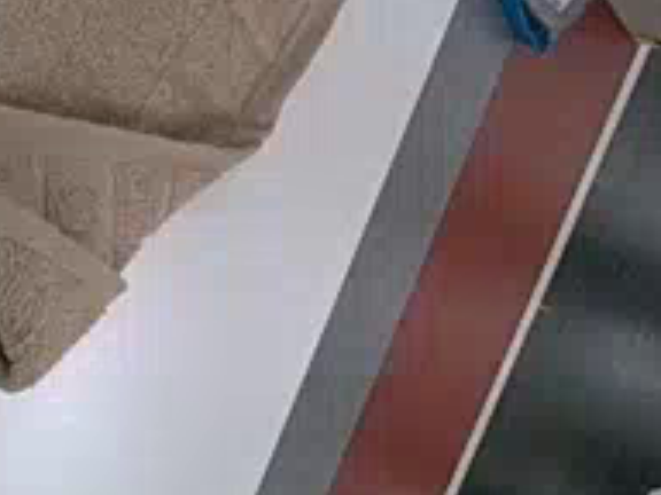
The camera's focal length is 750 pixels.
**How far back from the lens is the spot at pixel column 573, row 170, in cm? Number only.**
272

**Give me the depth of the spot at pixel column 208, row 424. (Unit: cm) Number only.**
38

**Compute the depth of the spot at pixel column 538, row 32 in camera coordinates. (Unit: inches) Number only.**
79

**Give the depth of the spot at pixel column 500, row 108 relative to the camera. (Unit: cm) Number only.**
217

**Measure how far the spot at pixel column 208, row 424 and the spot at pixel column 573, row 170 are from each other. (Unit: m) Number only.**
2.53

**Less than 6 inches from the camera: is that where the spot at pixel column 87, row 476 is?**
No.

